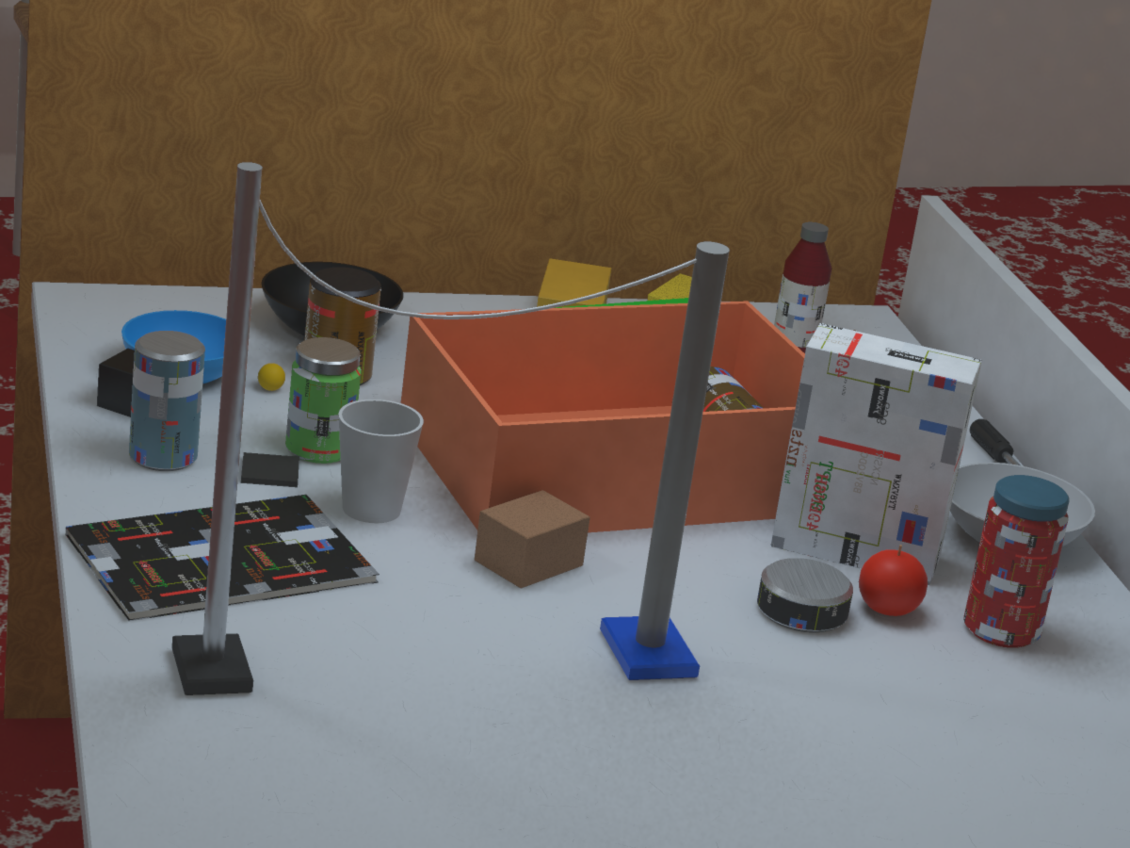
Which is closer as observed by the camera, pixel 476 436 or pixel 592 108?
pixel 476 436

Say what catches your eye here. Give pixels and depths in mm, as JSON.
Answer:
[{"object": "can", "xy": [804, 595], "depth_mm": 2278}]

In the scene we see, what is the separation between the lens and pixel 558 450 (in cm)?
235.8

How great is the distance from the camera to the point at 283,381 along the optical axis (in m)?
2.606

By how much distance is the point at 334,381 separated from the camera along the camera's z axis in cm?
243.4

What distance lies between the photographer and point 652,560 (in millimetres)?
2167

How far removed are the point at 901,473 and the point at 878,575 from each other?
4.40 inches

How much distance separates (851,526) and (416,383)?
0.462 meters

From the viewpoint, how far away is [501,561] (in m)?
2.305

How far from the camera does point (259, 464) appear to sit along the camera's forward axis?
96.12 inches

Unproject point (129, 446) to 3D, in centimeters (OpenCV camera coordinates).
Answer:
(-42.0, 2.1, 242.9)

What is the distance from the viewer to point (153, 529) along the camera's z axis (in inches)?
90.23

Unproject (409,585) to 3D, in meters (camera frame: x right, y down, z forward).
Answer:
(-0.141, 0.146, 2.275)

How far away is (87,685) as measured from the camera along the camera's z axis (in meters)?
2.056

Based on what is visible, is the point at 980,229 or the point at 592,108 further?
the point at 980,229

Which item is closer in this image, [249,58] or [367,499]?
[367,499]

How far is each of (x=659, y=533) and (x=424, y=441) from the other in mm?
432

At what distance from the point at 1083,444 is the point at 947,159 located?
2.888 meters
